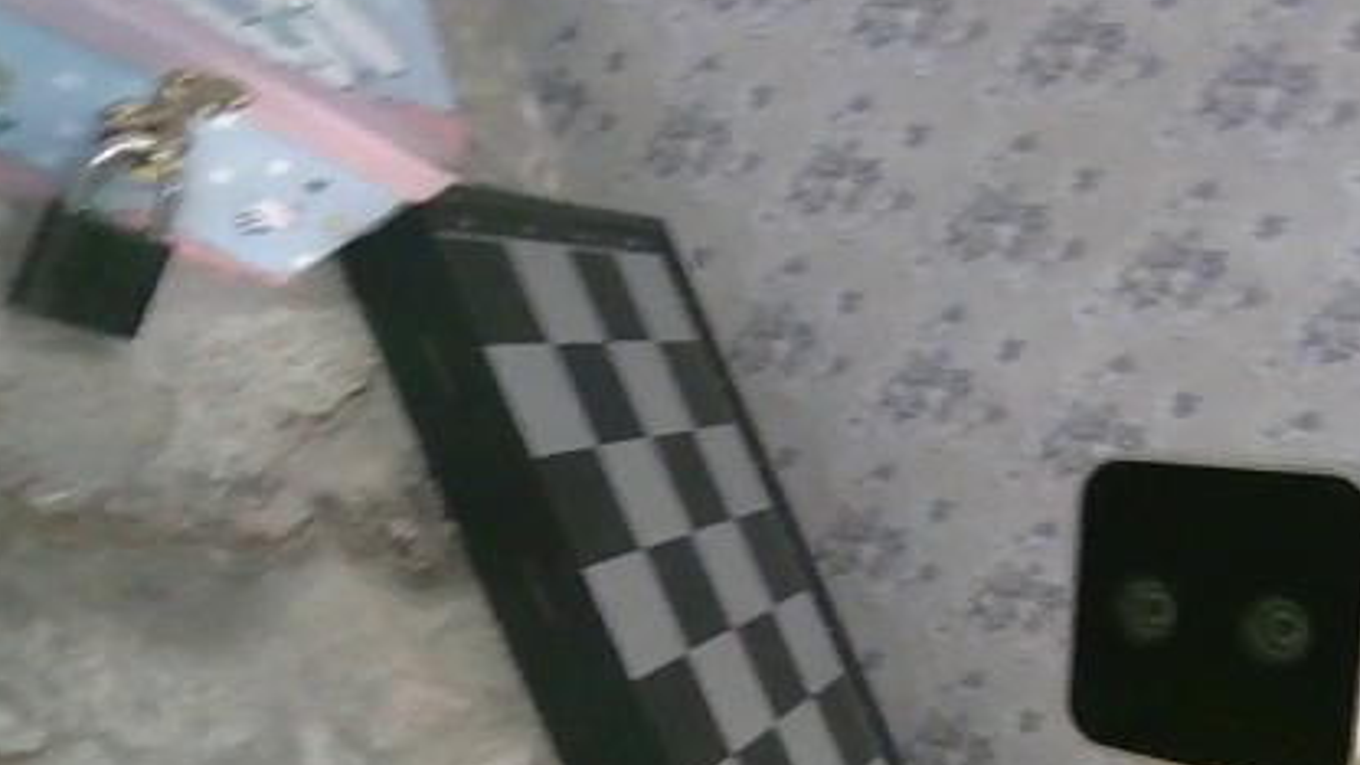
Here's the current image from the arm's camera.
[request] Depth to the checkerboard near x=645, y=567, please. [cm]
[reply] 45.1
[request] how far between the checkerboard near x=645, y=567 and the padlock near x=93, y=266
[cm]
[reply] 19.7
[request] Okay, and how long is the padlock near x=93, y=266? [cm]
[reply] 5.1
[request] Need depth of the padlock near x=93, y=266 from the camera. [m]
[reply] 0.316
